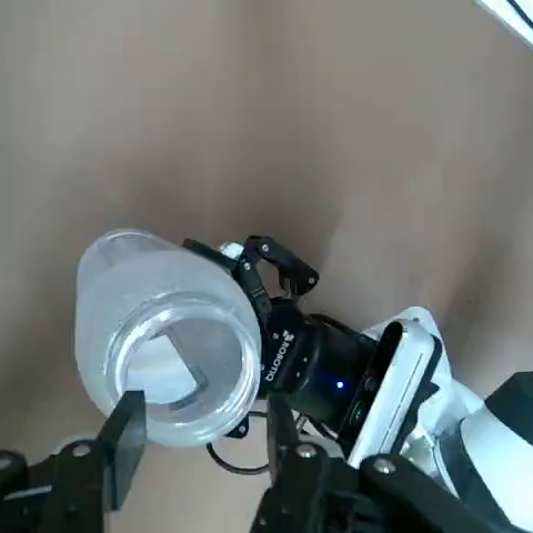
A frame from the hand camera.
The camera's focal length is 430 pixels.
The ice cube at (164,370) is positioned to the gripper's left.
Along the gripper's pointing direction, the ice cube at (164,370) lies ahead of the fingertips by 29 mm.
